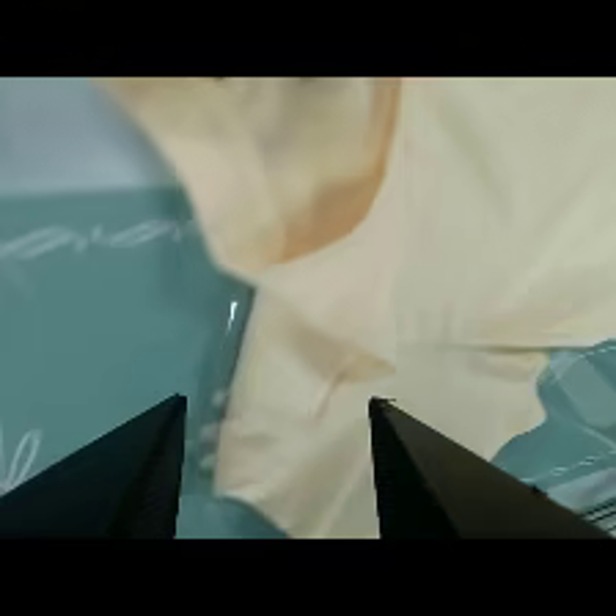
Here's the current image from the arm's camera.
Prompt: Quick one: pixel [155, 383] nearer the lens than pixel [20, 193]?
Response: no

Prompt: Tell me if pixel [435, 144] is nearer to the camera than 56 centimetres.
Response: yes

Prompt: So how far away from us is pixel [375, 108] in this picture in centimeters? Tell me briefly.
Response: Looking through the camera, pixel [375, 108] is about 27.1 centimetres away.

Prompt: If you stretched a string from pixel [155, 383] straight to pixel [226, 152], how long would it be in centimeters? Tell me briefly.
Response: Pixel [226, 152] lies at a distance from pixel [155, 383] of about 10.4 centimetres.

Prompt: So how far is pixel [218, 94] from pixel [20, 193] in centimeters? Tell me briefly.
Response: The segment joining pixel [218, 94] and pixel [20, 193] has a length of 7.7 centimetres.

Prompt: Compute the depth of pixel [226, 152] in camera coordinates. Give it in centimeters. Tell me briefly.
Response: The camera sees pixel [226, 152] at a depth of 25.0 centimetres.

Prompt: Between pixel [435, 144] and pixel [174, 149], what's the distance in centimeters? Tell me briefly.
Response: The 3D distance between pixel [435, 144] and pixel [174, 149] comes to 12.2 centimetres.

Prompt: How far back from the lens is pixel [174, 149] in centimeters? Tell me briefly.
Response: Along the camera's viewing axis, pixel [174, 149] is 24.0 centimetres out.

